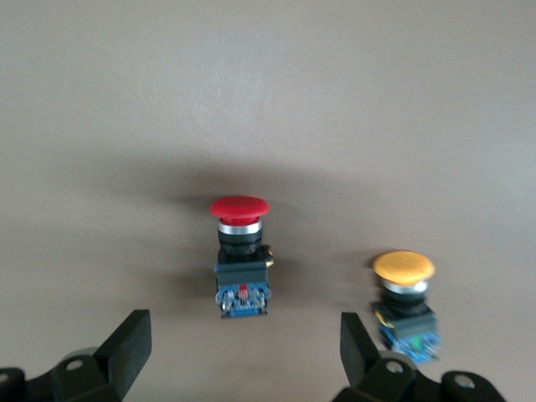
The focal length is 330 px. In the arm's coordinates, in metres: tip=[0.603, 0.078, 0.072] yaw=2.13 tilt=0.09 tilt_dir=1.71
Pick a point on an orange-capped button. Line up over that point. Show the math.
Orange-capped button: pixel (405, 298)
Spot straight below the gripper: (246, 283)
Offset right in the image ~ 0.112 m
Offset up in the image ~ -0.019 m
Image right, in the arm's axes = (cos(yaw), sin(yaw)) = (cos(2.13), sin(2.13)) = (-0.531, 0.848)
Image up, in the arm's axes = (-sin(yaw), cos(yaw)) = (-0.848, -0.531)
Move = offset right * image right + offset up * image up = 0.112 * (-0.531, 0.848) + (-0.019) * (-0.848, -0.531) = (-0.043, 0.105) m
New position = tip + move = (0.603, 0.078) + (-0.043, 0.105) = (0.560, 0.183) m
Distance to move = sqrt((-0.043)**2 + 0.105**2) = 0.113 m
Lined up before moving (within 0.02 m)? 0.113 >= 0.02, so no
